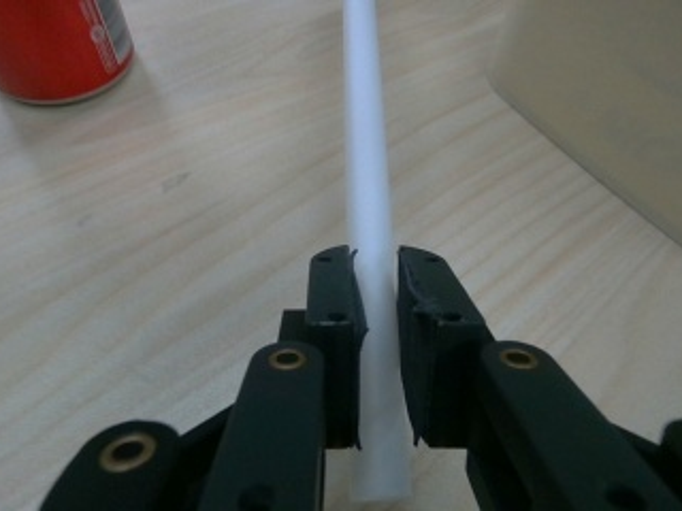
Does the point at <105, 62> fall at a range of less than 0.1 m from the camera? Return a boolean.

false

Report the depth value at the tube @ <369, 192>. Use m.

0.129 m

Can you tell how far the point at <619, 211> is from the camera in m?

0.174 m

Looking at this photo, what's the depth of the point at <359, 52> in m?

0.166 m

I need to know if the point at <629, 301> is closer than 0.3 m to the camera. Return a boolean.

true

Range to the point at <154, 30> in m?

0.208 m

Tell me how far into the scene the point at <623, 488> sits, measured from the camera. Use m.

0.048 m

